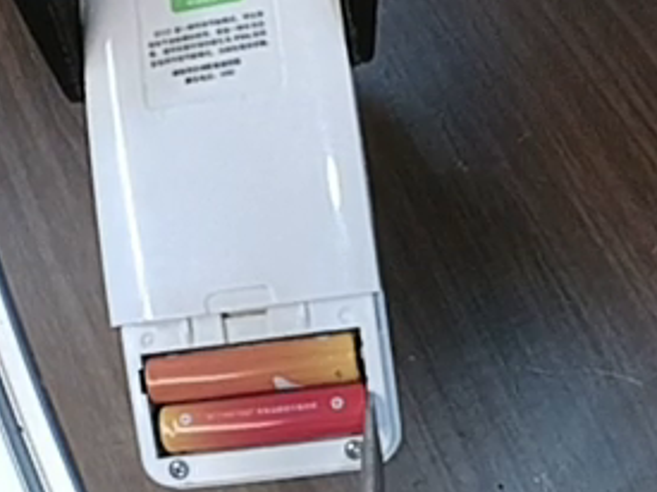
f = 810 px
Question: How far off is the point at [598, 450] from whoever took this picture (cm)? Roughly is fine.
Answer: 25 centimetres.

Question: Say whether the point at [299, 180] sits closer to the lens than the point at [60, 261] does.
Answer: Yep.

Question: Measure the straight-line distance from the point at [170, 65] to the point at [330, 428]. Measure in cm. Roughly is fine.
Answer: 8 centimetres.

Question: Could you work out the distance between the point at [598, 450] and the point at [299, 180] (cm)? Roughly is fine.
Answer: 16 centimetres.

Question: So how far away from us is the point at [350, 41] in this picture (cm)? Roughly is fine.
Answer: 16 centimetres.

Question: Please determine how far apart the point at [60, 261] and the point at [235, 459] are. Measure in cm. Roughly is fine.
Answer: 15 centimetres.

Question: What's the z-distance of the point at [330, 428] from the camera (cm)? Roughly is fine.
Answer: 15 centimetres.

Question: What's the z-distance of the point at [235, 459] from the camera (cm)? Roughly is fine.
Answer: 16 centimetres.

